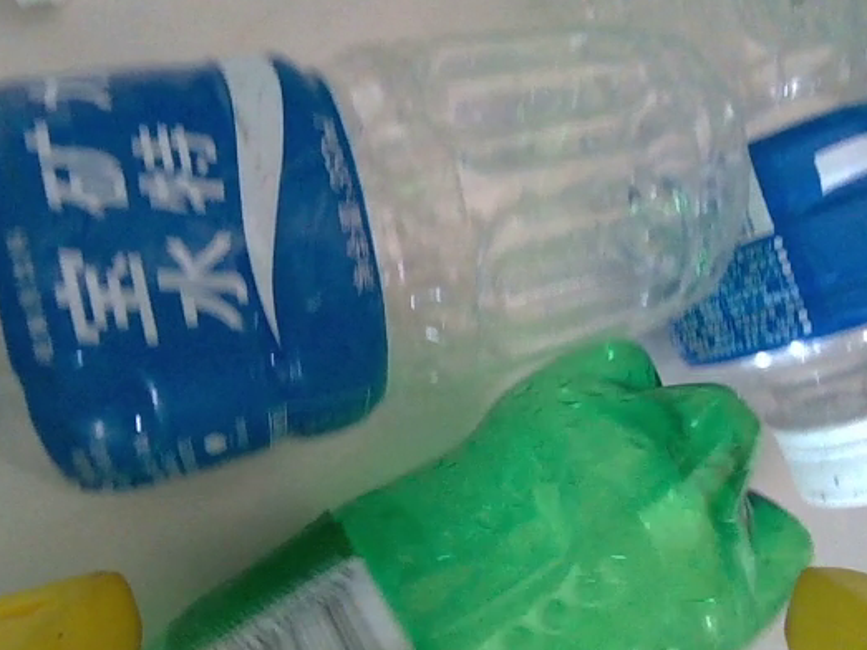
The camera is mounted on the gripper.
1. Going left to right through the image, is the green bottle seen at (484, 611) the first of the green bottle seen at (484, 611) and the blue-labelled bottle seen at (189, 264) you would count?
no
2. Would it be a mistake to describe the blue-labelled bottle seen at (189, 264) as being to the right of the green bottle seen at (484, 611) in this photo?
yes
